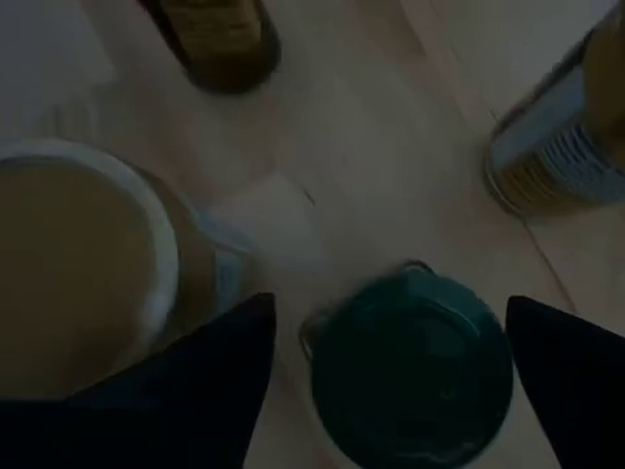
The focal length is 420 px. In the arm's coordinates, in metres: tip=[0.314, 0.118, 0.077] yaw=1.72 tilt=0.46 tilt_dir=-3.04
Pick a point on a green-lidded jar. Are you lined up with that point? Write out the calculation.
Green-lidded jar: at (409, 368)
Going straight down, the gripper lands at: (398, 308)
Error right in the image: about 0.000 m
Error up in the image: about -0.011 m
Image right, in the arm's axes = (cos(yaw), sin(yaw)) = (cos(1.72), sin(1.72)) = (-0.149, 0.989)
Image up, in the arm's axes = (-sin(yaw), cos(yaw)) = (-0.989, -0.149)
Move = error right * image right + error up * image up = 0.000 * (-0.149, 0.989) + (-0.011) * (-0.989, -0.149) = (0.011, 0.002) m
New position = tip + move = (0.314, 0.118) + (0.011, 0.002) = (0.325, 0.120) m
Distance to move = sqrt(0.011^2 + 0.002^2) = 0.011 m
Lined up (within 0.02 m)? 0.011 < 0.02, so yes
